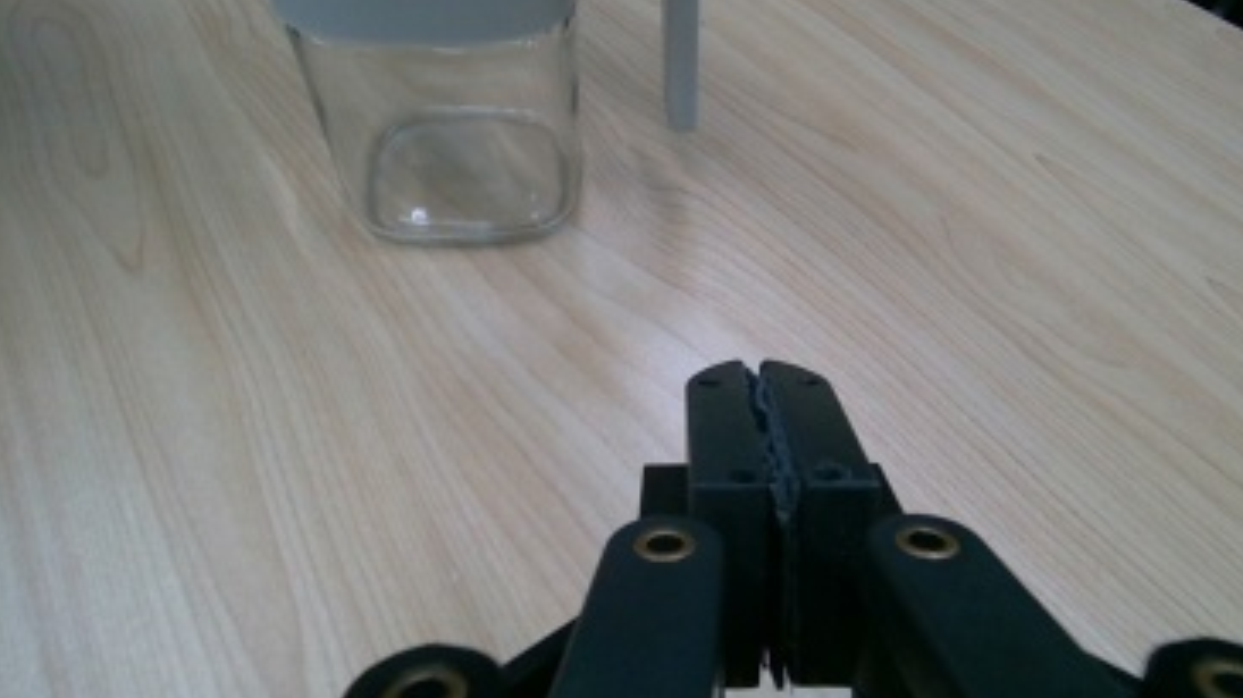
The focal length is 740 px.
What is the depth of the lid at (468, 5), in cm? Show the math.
True size ≈ 6.9 cm
Edge pixels: (277, 5), (573, 5)
Size in pixels = 573 − 277 = 296 px
Distance = focal length × true size / size in pixels = 740 × 6.9 / 296 = 17.2 cm
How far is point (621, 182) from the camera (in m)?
0.26
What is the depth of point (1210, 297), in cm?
25.0
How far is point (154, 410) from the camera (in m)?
0.19
